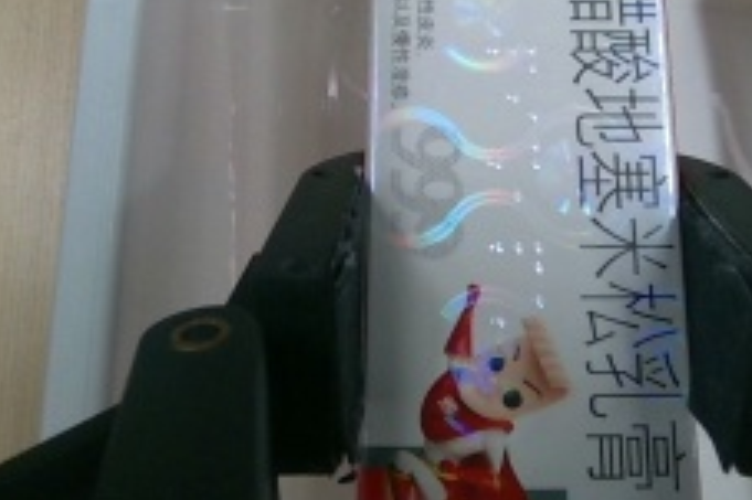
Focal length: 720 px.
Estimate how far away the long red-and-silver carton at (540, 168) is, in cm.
9.0
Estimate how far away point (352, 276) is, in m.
0.079
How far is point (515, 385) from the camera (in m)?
0.082
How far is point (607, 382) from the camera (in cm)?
8.2
